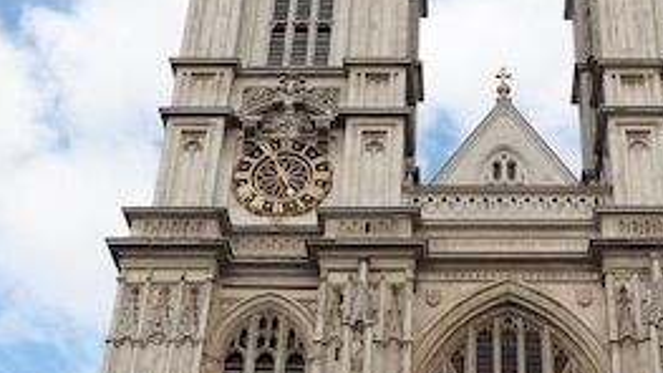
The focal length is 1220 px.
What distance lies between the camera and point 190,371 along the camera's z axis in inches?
975

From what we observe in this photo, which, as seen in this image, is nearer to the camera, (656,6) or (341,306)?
(341,306)

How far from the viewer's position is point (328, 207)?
87.3ft

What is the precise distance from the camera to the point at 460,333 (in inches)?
1002

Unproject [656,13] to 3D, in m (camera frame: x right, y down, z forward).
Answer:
(8.18, -4.36, 29.94)

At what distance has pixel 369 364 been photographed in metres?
23.9

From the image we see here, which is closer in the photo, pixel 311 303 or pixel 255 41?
pixel 311 303

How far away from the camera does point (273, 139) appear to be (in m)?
28.7

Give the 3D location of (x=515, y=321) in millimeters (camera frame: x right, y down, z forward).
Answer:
(3902, 2870, 25618)

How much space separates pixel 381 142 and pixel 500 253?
4132mm

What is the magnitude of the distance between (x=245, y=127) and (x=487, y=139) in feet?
19.3

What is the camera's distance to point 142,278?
85.9 feet

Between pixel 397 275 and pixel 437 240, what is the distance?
1.56m

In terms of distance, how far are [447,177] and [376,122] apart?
222 centimetres

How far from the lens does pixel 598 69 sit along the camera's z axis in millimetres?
28985

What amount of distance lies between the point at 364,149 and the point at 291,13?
5154 mm

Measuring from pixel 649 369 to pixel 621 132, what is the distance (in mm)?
6402

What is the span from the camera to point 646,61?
28.5 metres

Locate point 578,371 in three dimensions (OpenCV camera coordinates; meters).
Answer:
(5.08, 3.83, 24.75)

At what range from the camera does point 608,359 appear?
24.3 metres
